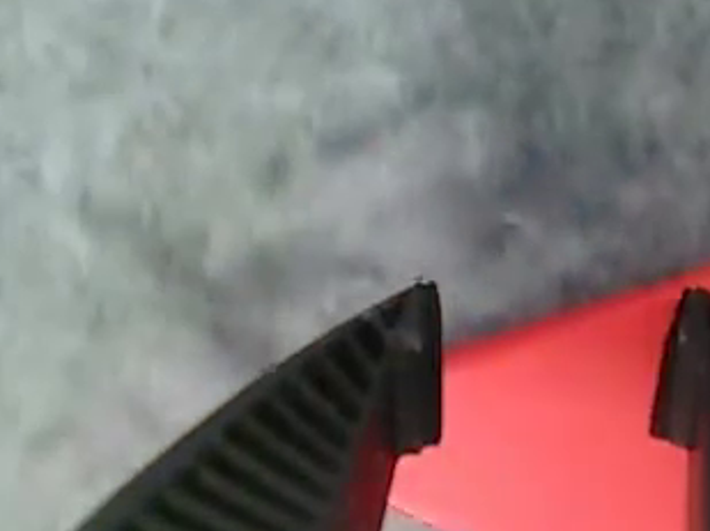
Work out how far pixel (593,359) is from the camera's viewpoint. 125mm
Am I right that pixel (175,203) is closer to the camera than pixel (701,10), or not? No
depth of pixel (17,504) 166mm
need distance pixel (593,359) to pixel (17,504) 91mm
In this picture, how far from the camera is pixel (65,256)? 152mm
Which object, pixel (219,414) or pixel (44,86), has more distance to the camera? Pixel (44,86)
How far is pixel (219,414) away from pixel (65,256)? 56mm
